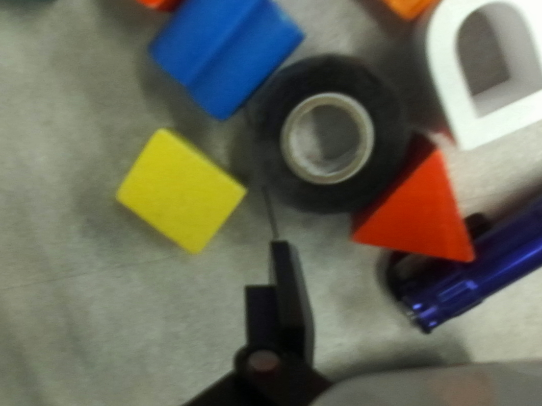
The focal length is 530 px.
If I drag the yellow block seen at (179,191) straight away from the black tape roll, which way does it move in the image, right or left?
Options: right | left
left
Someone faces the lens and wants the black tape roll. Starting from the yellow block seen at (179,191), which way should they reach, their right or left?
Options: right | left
left
